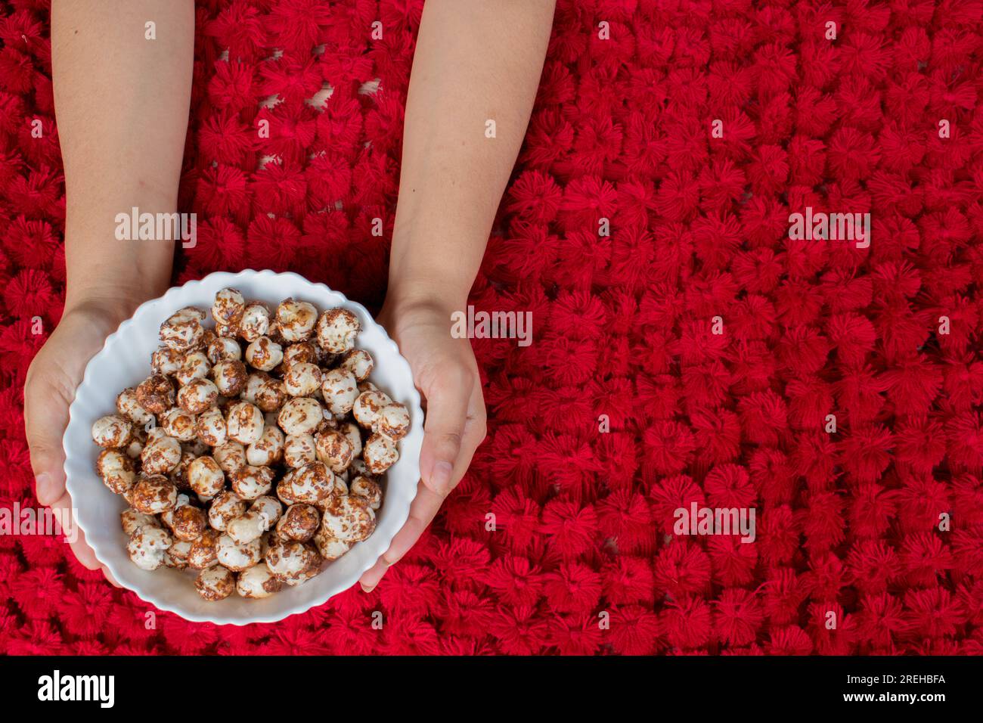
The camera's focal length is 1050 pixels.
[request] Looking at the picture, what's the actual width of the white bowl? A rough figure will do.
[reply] 185 mm
